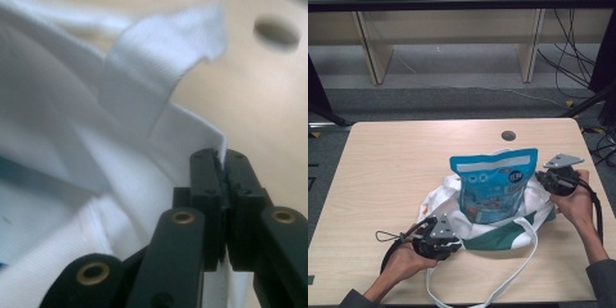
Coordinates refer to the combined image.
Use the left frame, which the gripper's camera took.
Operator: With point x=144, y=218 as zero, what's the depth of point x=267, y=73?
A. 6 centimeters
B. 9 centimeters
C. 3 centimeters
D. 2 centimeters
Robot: B.
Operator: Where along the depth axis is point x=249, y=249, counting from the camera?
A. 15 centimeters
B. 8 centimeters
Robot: B.
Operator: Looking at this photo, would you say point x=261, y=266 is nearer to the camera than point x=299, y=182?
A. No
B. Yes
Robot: B.
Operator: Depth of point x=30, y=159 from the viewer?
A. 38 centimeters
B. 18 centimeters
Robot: B.
